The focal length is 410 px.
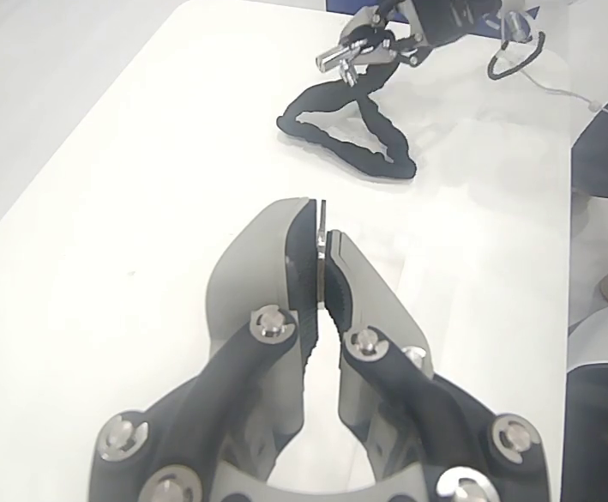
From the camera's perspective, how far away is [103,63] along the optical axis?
64.05 inches

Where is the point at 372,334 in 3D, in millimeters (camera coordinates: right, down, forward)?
(15, 18, 92)

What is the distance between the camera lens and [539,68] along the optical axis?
0.52 m

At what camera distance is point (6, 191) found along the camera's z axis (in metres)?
1.35

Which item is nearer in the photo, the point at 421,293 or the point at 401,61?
the point at 421,293

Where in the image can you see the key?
(322,206)

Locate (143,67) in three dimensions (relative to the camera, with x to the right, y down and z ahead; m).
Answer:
(-0.229, -0.261, 0.578)

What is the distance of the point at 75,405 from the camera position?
1.190ft

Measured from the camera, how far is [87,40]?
171.2 centimetres

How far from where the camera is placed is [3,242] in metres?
0.45

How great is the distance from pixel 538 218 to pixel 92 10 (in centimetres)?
213.7

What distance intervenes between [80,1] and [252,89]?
191.0 centimetres

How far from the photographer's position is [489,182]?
1.441 feet

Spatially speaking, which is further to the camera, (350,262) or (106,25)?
(106,25)

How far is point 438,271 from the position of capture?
1.297ft

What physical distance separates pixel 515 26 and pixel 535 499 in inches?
17.70

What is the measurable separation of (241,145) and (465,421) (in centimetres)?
46.0

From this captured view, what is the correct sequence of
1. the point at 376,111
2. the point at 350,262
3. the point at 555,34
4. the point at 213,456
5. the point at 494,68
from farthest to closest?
the point at 555,34
the point at 494,68
the point at 376,111
the point at 350,262
the point at 213,456
